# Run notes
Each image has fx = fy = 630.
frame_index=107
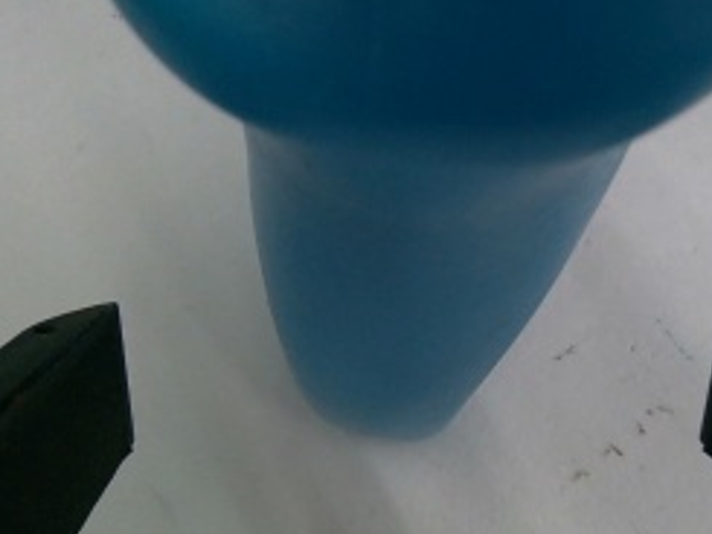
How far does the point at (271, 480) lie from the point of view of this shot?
roughly 16 centimetres

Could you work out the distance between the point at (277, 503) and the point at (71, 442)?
roughly 9 centimetres

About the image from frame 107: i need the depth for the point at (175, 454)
roughly 16 centimetres

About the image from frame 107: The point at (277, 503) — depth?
roughly 16 centimetres

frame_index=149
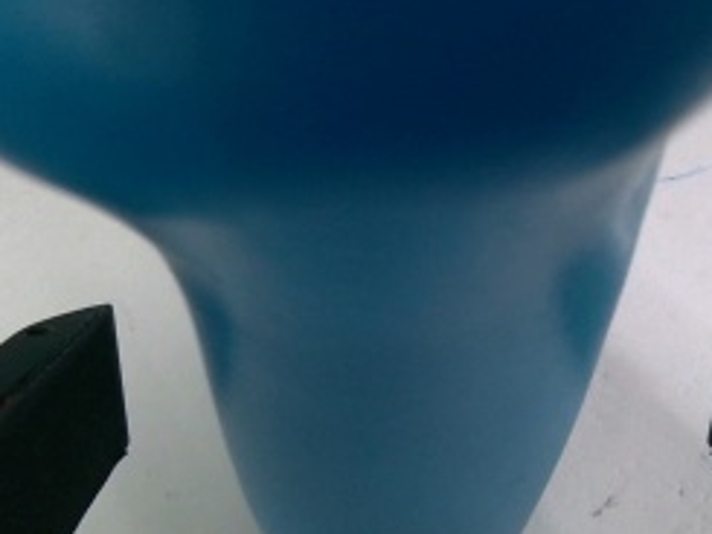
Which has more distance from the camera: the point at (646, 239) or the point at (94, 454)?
the point at (646, 239)

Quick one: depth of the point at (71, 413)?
roughly 8 centimetres

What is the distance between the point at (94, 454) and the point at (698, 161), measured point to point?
roughly 20 centimetres

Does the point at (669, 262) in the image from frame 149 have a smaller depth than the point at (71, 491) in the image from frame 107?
no

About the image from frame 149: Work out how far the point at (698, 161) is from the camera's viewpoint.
roughly 21 centimetres

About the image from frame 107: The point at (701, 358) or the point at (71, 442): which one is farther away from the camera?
the point at (701, 358)

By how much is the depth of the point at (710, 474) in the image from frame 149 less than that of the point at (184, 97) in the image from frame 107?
6 centimetres

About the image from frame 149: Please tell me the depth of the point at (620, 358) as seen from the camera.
roughly 17 centimetres

